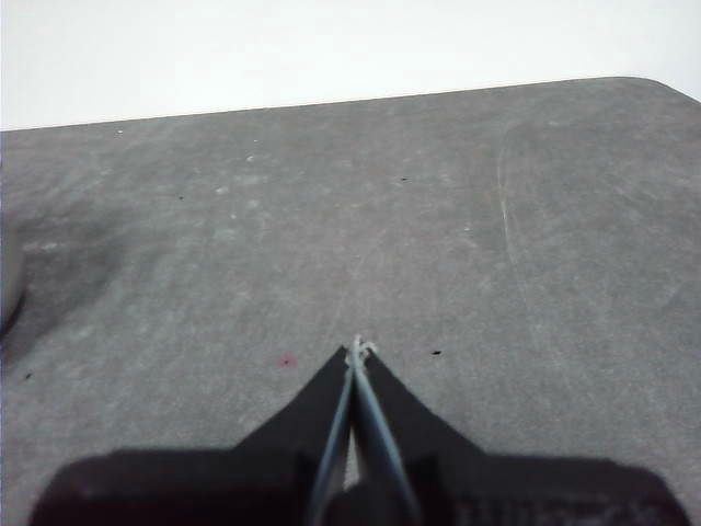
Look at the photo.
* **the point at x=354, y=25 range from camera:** 678 millimetres
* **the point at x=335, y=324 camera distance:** 324 millimetres
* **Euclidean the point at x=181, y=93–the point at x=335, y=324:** 548 millimetres
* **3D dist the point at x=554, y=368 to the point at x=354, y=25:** 565 millimetres
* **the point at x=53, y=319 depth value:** 351 millimetres
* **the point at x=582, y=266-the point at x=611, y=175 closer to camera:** the point at x=582, y=266
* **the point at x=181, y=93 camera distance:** 722 millimetres
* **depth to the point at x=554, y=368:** 278 millimetres
